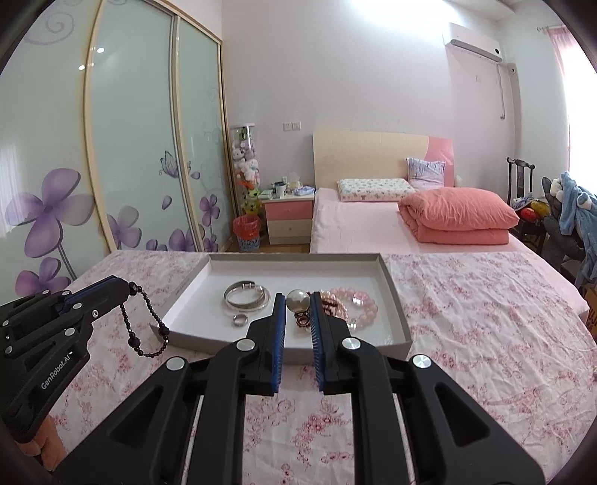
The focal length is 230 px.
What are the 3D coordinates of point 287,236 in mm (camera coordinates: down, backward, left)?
(-52, -2162, 97)

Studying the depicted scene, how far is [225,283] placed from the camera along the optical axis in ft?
1.285

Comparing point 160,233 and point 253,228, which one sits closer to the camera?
point 160,233

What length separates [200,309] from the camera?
1.071 ft

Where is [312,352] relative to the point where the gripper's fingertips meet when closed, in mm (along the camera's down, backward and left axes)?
(77, -89, -13)

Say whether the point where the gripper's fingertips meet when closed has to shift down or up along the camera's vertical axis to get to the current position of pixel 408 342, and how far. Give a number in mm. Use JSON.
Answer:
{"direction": "down", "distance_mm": 68}

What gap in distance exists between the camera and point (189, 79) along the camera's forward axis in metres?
1.343

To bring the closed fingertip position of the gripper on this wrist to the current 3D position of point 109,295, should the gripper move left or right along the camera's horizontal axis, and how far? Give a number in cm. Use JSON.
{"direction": "left", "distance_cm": 12.9}

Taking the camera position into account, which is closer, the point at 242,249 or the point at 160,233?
the point at 160,233

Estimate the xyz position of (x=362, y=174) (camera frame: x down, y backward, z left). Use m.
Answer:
(-0.657, -2.104, -0.625)

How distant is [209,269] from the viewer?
1.395 ft

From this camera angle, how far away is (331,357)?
0.242ft

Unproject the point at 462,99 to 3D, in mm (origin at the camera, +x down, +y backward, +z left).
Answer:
(-1562, -1658, -1800)

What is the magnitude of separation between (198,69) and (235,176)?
114.9 cm

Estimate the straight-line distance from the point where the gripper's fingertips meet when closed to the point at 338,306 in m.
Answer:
0.176

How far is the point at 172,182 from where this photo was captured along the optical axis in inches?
54.67

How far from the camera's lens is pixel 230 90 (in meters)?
1.940

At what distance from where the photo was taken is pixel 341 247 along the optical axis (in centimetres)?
114.9

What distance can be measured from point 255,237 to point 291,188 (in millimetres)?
571

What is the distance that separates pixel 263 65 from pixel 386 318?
2471 millimetres

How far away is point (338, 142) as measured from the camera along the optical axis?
79.89 inches

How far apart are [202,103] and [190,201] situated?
2.943 feet

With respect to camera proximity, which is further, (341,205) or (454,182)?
(454,182)

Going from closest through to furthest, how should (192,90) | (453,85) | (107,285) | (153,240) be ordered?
(107,285) → (153,240) → (192,90) → (453,85)

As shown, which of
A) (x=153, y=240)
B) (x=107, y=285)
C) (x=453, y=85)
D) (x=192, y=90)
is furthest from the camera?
(x=453, y=85)

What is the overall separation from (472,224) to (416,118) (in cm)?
149.3

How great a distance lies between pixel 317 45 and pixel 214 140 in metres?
1.421
